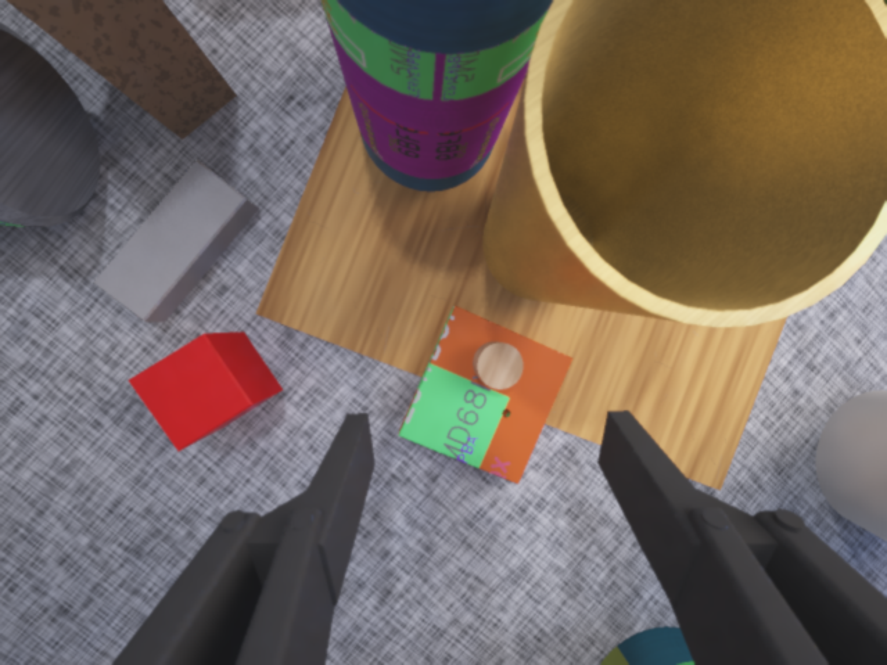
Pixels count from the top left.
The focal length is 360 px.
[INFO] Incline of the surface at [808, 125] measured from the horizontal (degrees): 83°
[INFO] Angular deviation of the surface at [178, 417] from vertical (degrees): 90°
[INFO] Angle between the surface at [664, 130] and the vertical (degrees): 7°
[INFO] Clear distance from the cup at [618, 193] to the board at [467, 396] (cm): 1.6 cm
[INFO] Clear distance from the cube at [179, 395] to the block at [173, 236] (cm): 2.2 cm
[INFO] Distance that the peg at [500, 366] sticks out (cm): 1.2 cm
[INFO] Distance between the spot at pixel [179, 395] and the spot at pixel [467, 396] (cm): 11.2 cm
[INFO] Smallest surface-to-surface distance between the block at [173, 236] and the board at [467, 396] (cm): 9.9 cm
